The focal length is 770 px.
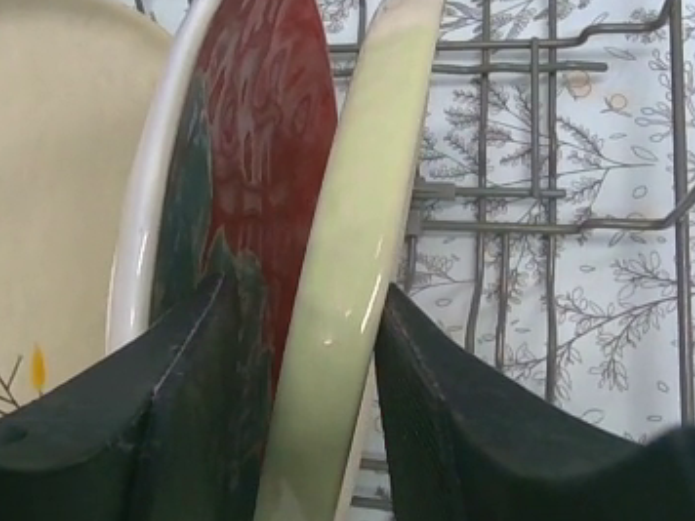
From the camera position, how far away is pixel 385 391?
5.37 inches

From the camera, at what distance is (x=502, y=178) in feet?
1.11

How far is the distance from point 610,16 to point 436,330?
0.28m

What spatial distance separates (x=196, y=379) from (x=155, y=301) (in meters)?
0.04

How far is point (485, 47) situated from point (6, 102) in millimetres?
210

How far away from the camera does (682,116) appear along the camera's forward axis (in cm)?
32.5

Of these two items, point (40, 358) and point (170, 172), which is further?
point (40, 358)

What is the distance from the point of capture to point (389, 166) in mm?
144

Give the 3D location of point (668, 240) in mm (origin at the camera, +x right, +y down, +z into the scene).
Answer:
(132, -8, 323)

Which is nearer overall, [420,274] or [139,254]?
[139,254]

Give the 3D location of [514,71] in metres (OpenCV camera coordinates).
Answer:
(0.074, -0.084, 0.338)

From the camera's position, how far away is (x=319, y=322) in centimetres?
13.7

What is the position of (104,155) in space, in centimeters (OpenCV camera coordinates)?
(-8.5, -3.7, 26.3)

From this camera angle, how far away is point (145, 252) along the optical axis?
0.463ft

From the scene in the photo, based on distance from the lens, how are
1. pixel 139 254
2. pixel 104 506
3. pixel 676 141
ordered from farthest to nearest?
pixel 676 141 > pixel 139 254 > pixel 104 506

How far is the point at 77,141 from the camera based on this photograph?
0.830 ft

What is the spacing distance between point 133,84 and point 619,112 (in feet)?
0.68

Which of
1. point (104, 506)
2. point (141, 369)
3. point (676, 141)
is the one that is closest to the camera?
point (104, 506)

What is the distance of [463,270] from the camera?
0.34m

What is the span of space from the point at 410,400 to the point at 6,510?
64 mm

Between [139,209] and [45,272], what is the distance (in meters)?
0.12

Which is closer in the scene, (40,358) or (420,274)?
(40,358)

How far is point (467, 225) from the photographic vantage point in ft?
1.09
